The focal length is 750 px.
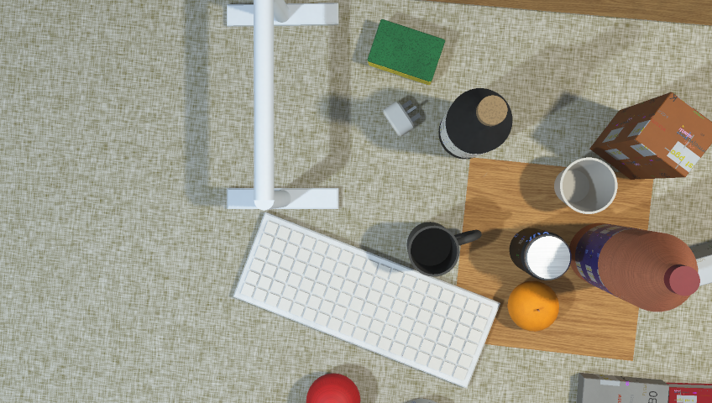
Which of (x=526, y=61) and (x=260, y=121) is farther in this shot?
(x=526, y=61)

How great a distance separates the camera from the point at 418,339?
105.5 cm

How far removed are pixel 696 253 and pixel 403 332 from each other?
1.343 ft

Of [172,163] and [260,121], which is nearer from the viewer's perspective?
[260,121]

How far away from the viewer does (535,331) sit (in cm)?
102.2

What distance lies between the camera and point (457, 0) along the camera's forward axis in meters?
1.846

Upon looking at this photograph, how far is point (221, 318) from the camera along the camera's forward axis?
3.566 ft

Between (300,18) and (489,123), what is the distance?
410 millimetres

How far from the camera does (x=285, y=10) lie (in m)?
1.019

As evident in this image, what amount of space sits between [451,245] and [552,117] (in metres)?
0.231

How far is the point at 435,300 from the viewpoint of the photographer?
1.053m

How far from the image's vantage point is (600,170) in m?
0.993

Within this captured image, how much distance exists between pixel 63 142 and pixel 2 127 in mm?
94

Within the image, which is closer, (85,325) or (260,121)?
(260,121)

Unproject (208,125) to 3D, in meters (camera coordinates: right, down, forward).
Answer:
(-0.214, -0.110, 1.083)

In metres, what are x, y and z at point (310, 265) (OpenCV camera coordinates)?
(-0.065, 0.091, 1.063)

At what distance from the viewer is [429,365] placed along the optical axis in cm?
105.5
